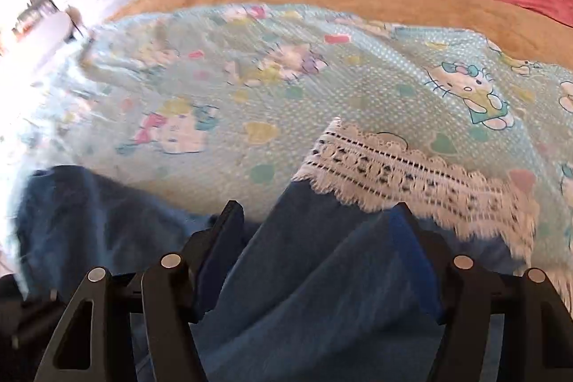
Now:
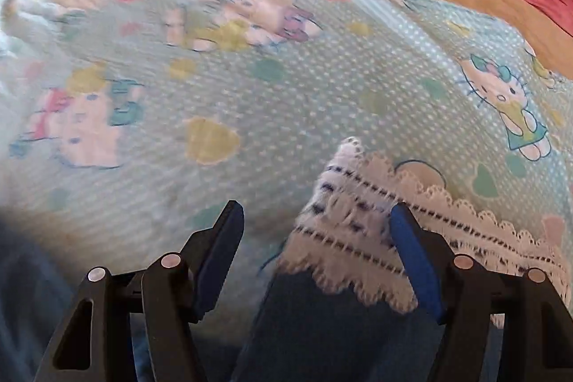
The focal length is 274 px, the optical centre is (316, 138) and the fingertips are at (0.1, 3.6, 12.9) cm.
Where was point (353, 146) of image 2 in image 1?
[336, 121]
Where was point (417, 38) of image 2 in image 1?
[394, 58]
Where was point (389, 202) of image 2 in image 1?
[359, 147]
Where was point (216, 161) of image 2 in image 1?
[264, 142]
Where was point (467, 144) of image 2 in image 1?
[428, 121]
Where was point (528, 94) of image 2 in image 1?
[491, 81]
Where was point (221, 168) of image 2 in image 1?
[267, 145]
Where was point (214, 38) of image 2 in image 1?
[259, 77]
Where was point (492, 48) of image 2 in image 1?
[463, 54]
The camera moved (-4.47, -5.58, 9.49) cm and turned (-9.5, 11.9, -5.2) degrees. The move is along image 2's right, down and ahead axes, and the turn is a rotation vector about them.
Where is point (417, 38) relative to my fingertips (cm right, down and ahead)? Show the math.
Match in image 1: (394, 58)
Lens distortion: large, but it mostly cancels out here
Without the rotation = (394, 58) rotated by (9.5, -11.9, 5.2) degrees = (347, 15)
Disparity in x = 347 − 417 = -70 px
Pixels from centre = 347 − 316 = 31 px
Depth = (focal length × move right − pixels from centre × move ahead) / disparity = (274 × (-4.47) − 31 × 9.49) / (-70) = (-1224.78 − 294.19) / (-70) = -1518.97 / (-70) = 21.7 cm
Right of the camera ≈ 8.8 cm
Down from the camera ≈ -8.8 cm
Offset = (right, down, depth) − fingertips = (8.8, -8.8, 21.7) − (0.1, 3.6, 12.9) = (8.7, -12.4, 8.8) cm
Between the fingers? no
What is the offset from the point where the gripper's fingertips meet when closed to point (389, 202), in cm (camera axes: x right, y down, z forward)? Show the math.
Match in image 1: (359, 147)
Lens distortion: small
Without the rotation = (359, 147) rotated by (9.5, -11.9, 5.2) degrees = (303, 103)
Disparity in y = 103 − 202 = -99 px
Pixels from centre = 103 − 138 = -35 px
Depth = (focal length × move down − pixels from centre × move ahead) / disparity = (274 × (-5.58) − (-35) × 9.49) / (-99) = (-1528.92 − (-332.15)) / (-99) = -1196.77 / (-99) = 12.1 cm
Right of the camera ≈ 3.4 cm
Down from the camera ≈ 3.0 cm
Offset = (right, down, depth) − fingertips = (3.4, 3.0, 12.1) − (0.1, 3.6, 12.9) = (3.3, -0.6, -0.8) cm
Between the fingers? maybe
